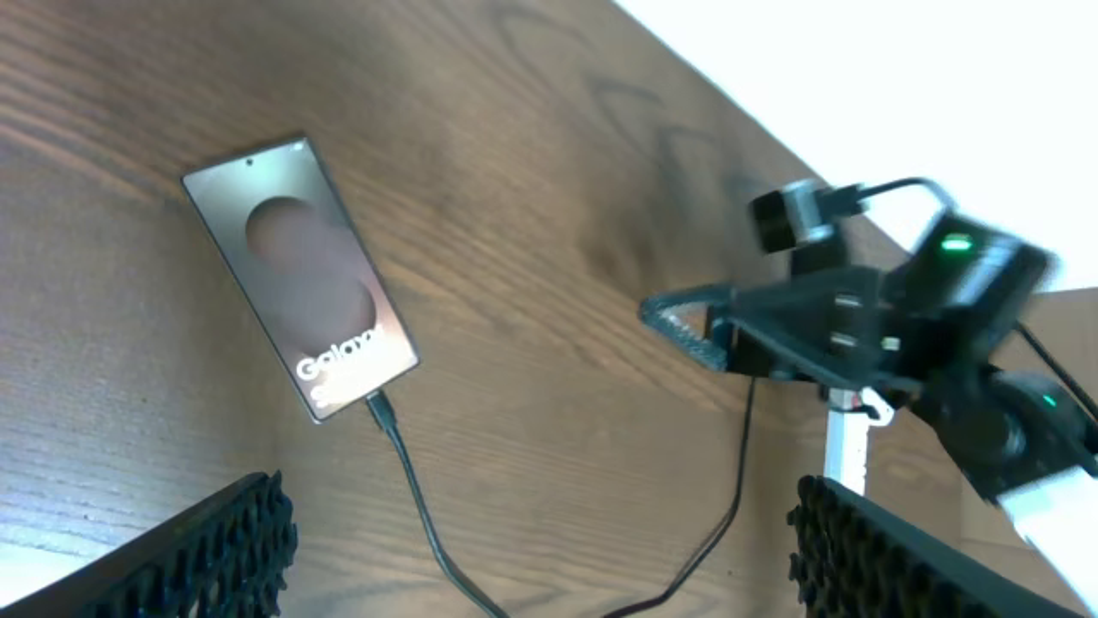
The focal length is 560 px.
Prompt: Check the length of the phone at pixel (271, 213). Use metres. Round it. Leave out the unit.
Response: 0.16

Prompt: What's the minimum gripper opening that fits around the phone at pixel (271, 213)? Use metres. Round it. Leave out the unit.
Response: 0.07

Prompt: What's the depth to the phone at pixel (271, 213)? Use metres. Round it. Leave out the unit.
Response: 0.33

